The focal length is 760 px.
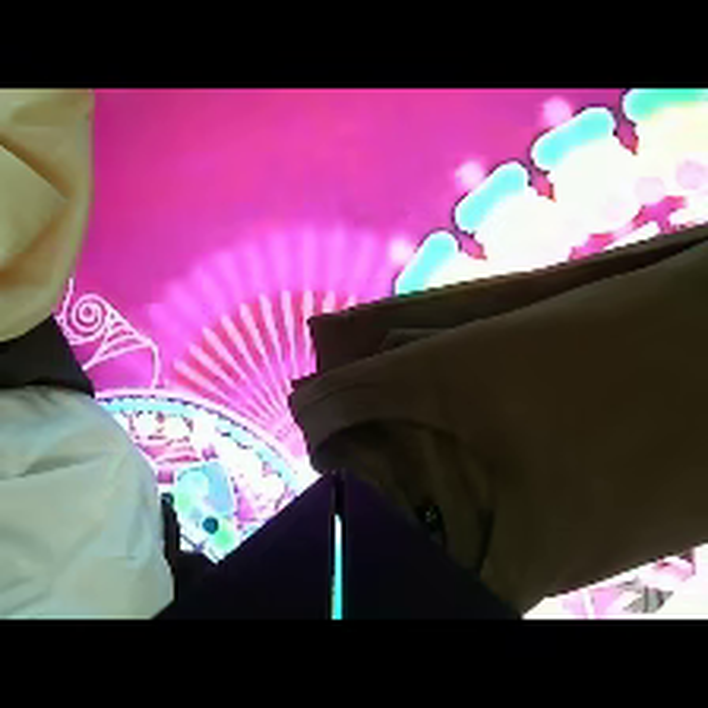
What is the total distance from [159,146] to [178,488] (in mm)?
238

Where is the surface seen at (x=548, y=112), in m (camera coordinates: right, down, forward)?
(0.136, -0.159, 0.471)

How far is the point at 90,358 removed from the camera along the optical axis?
1.787ft

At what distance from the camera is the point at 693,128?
1.491 ft

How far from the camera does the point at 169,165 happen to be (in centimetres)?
52.0

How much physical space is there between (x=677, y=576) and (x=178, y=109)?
44.0cm

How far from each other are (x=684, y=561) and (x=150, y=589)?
12.71 inches

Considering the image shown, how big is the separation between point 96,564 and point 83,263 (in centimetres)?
21.4

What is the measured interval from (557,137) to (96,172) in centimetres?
30.9

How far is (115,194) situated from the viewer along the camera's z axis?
1.734 ft

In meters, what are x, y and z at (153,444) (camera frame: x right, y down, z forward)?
(-0.126, 0.055, 0.541)

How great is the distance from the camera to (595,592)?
1.552 feet

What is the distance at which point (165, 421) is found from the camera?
537mm

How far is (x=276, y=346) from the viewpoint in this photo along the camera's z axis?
517 millimetres

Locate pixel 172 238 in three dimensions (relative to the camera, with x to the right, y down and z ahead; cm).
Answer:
(-10.9, -8.9, 52.5)

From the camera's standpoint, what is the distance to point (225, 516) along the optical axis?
531mm

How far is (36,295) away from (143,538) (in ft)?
0.55

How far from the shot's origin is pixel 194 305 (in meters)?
0.53
